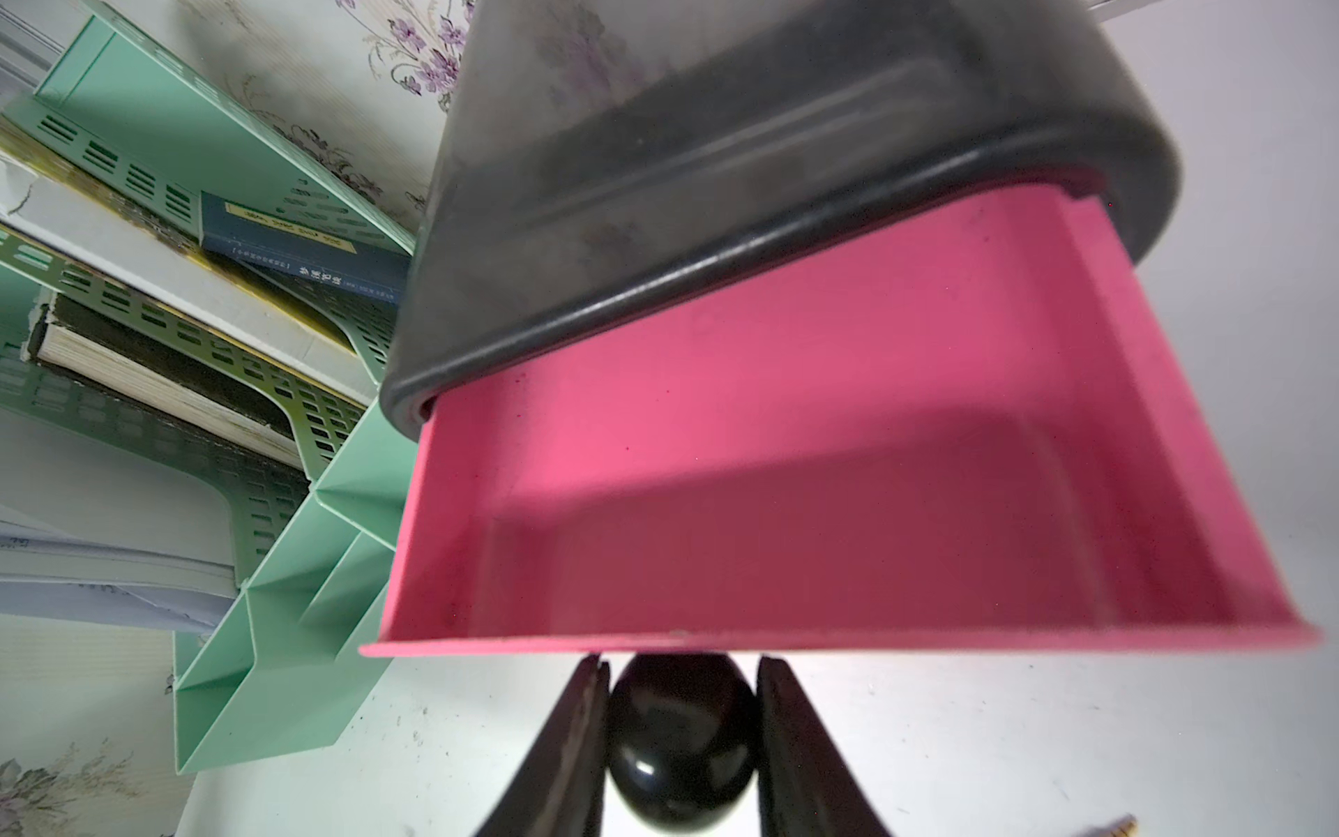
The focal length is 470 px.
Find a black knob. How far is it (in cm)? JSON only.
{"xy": [681, 702], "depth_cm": 8.1}
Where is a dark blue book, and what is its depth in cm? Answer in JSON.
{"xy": [262, 239], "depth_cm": 35.4}
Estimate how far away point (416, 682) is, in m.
0.340
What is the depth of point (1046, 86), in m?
0.076
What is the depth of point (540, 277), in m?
0.116
